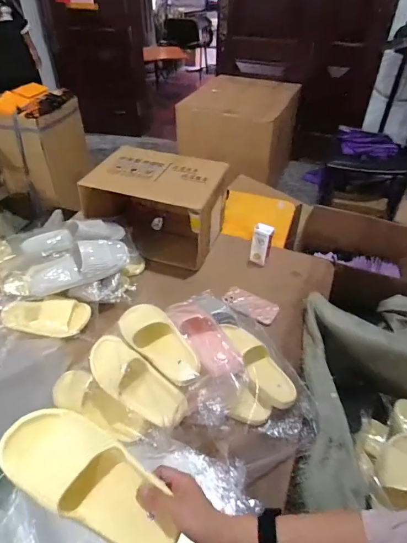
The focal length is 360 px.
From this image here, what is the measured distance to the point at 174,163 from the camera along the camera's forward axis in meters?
1.114

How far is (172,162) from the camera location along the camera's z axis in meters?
1.124

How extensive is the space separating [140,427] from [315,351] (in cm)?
44.7

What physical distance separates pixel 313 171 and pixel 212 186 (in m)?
1.406

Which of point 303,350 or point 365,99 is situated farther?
point 365,99

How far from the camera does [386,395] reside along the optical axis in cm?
88.3

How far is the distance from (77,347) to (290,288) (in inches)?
24.45

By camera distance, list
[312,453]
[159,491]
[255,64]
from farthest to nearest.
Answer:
1. [255,64]
2. [312,453]
3. [159,491]

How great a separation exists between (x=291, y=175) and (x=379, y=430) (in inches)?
70.61

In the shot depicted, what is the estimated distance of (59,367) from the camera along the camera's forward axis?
904 mm

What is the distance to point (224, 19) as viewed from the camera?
7.514 feet

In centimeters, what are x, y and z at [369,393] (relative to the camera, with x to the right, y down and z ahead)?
(41.4, 30.2, 90.0)

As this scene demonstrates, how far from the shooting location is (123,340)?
2.582 ft

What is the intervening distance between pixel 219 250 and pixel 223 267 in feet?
0.182

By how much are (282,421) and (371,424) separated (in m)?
0.260

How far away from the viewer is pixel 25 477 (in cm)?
43.4

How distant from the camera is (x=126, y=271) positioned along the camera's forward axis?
3.545ft

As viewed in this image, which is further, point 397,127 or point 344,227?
point 397,127

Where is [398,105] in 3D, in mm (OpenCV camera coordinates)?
(1064, -908, 1974)

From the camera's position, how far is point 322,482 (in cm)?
71.6

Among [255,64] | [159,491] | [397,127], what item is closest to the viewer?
[159,491]

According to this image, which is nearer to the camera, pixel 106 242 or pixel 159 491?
pixel 159 491

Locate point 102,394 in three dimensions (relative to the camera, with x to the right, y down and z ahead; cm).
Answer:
(-21.5, 26.1, 77.0)
